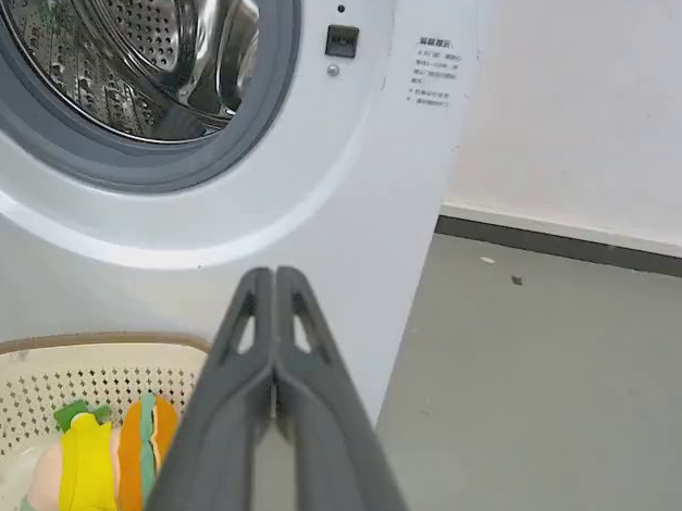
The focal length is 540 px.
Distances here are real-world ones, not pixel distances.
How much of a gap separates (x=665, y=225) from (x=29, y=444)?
1.04 metres

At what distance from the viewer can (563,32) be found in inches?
32.33

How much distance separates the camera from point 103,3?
73.8cm

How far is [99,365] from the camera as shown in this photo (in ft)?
1.88

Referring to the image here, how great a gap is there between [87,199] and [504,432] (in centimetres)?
58.9

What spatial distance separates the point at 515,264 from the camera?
1020 millimetres

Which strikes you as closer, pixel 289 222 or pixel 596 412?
pixel 289 222

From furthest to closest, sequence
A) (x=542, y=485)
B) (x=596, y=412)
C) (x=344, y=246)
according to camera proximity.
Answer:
(x=596, y=412) > (x=542, y=485) > (x=344, y=246)

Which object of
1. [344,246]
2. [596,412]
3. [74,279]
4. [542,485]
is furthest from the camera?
[596,412]

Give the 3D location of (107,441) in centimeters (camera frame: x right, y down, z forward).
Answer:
(-24.6, 19.8, 53.4)

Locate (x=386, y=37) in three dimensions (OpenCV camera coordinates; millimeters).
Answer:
(31, -153, 380)

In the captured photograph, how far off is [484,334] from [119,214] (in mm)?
590

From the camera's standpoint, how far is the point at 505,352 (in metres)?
0.84

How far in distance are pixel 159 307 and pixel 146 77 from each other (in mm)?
421

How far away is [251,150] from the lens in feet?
1.52

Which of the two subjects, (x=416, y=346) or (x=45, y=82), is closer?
(x=45, y=82)

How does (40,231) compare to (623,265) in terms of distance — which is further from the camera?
(623,265)

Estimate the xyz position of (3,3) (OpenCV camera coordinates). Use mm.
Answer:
(-337, -255, 488)

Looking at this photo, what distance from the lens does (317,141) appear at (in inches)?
17.45

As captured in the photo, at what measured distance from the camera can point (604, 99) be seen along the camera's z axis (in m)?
0.87

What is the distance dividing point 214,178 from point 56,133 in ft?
0.58

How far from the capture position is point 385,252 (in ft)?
1.56

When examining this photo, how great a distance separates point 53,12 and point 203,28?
21.1 cm
